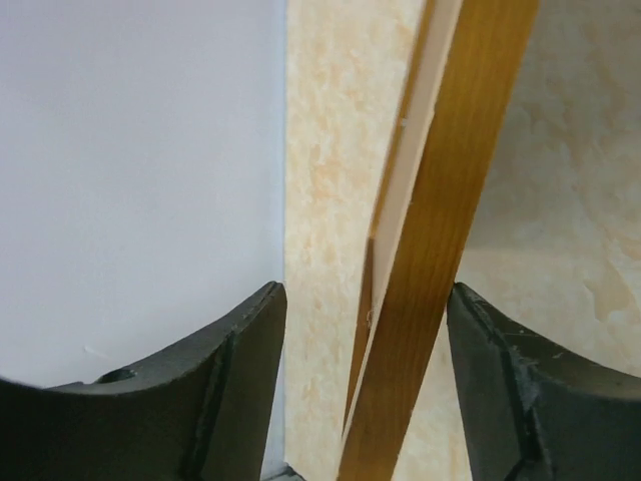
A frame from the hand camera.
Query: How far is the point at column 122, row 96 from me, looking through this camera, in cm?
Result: approximately 56.2 cm
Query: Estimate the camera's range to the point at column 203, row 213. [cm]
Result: approximately 62.4 cm
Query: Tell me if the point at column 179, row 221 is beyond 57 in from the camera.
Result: no
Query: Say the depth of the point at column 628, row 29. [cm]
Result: approximately 26.5 cm
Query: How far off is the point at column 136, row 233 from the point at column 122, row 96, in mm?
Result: approximately 171 mm
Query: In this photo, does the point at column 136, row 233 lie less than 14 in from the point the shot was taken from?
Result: no
